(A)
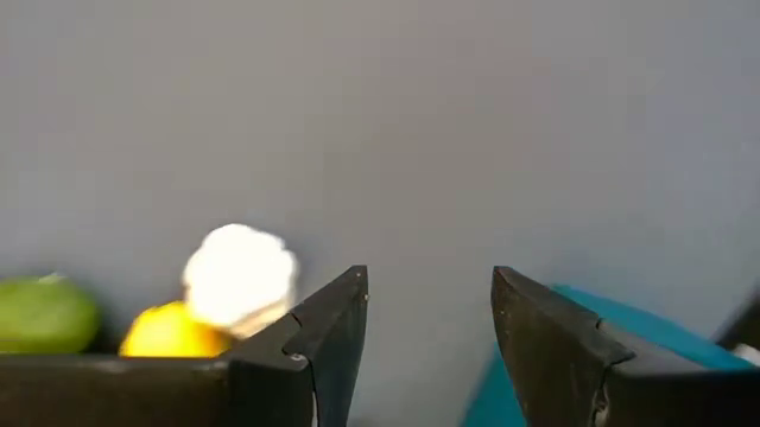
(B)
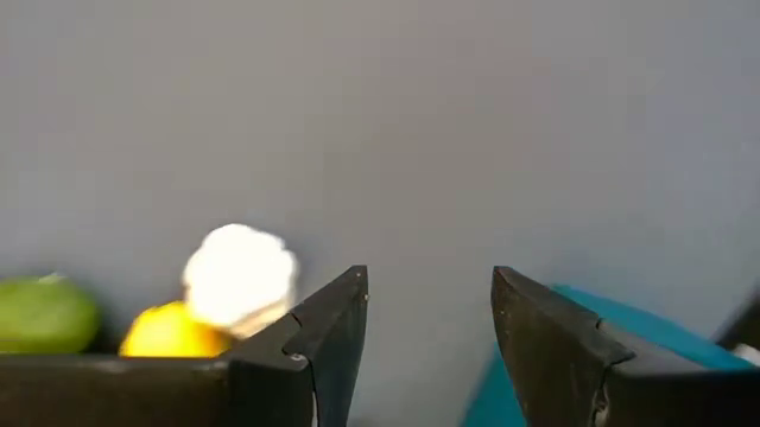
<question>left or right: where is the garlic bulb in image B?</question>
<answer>Left</answer>
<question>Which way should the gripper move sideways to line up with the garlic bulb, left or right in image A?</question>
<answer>Left</answer>
